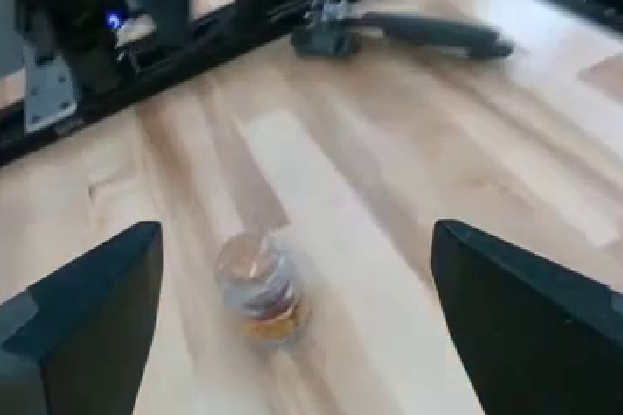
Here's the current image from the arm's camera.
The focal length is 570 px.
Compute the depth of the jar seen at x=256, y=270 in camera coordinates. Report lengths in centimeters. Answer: 28.0 cm
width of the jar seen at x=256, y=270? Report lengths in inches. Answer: 1.5 in
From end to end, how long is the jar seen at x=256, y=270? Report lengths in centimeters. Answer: 6.4 cm
